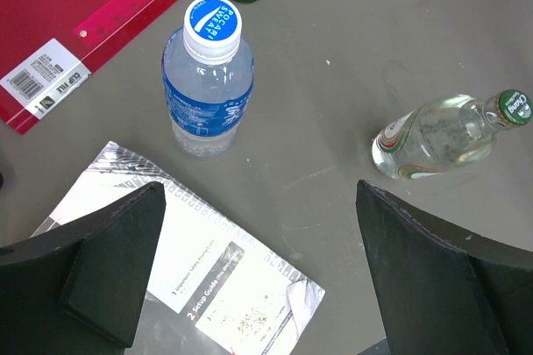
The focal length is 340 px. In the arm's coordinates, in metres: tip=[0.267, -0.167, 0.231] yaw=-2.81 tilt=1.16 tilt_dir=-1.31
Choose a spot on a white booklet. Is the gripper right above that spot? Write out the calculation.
White booklet: pixel (223, 295)
Spot straight below the gripper: (229, 220)
Offset right in the image: about -0.004 m
Offset up in the image: about -0.070 m
Image right, in the arm's axes = (cos(yaw), sin(yaw)) = (cos(-2.81), sin(-2.81)) = (-0.946, -0.326)
Image up, in the arm's axes = (-sin(yaw), cos(yaw)) = (0.326, -0.946)
Move = offset right * image right + offset up * image up = -0.004 * (-0.946, -0.326) + (-0.070) * (0.326, -0.946) = (-0.019, 0.068) m
Goal = tip + move = (0.267, -0.167) + (-0.019, 0.068) = (0.248, -0.099) m
Length of the move = sqrt((-0.019)^2 + 0.068^2) = 0.071 m
Lined up (within 0.02 m)? 0.071 >= 0.02, so no
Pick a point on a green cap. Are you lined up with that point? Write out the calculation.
Green cap: pixel (514, 104)
Spot straight below the gripper: (229, 220)
Offset right in the image: about 0.186 m
Offset up in the image: about 0.069 m
Image right, in the arm's axes = (cos(yaw), sin(yaw)) = (cos(-2.81), sin(-2.81)) = (-0.946, -0.326)
Image up, in the arm's axes = (-sin(yaw), cos(yaw)) = (0.326, -0.946)
Move = offset right * image right + offset up * image up = 0.186 * (-0.946, -0.326) + 0.069 * (0.326, -0.946) = (-0.153, -0.126) m
Goal = tip + move = (0.267, -0.167) + (-0.153, -0.126) = (0.114, -0.293) m
Length of the move = sqrt((-0.153)^2 + (-0.126)^2) = 0.198 m
Lined up (within 0.02 m)? 0.198 >= 0.02, so no
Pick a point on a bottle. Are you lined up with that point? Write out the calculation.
Bottle: pixel (448, 135)
Spot straight below the gripper: (229, 220)
Offset right in the image: about 0.168 m
Offset up in the image: about 0.062 m
Image right, in the arm's axes = (cos(yaw), sin(yaw)) = (cos(-2.81), sin(-2.81)) = (-0.946, -0.326)
Image up, in the arm's axes = (-sin(yaw), cos(yaw)) = (0.326, -0.946)
Move = offset right * image right + offset up * image up = 0.168 * (-0.946, -0.326) + 0.062 * (0.326, -0.946) = (-0.139, -0.113) m
Goal = tip + move = (0.267, -0.167) + (-0.139, -0.113) = (0.128, -0.280) m
Length of the move = sqrt((-0.139)^2 + (-0.113)^2) = 0.179 m
Lined up (within 0.02 m)? 0.179 >= 0.02, so no
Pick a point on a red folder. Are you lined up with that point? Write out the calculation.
Red folder: pixel (62, 0)
Spot straight below the gripper: (229, 220)
Offset right in the image: about -0.187 m
Offset up in the image: about 0.233 m
Image right, in the arm's axes = (cos(yaw), sin(yaw)) = (cos(-2.81), sin(-2.81)) = (-0.946, -0.326)
Image up, in the arm's axes = (-sin(yaw), cos(yaw)) = (0.326, -0.946)
Move = offset right * image right + offset up * image up = -0.187 * (-0.946, -0.326) + 0.233 * (0.326, -0.946) = (0.253, -0.159) m
Goal = tip + move = (0.267, -0.167) + (0.253, -0.159) = (0.520, -0.326) m
Length of the move = sqrt(0.253^2 + (-0.159)^2) = 0.299 m
Lined up (within 0.02 m)? 0.299 >= 0.02, so no
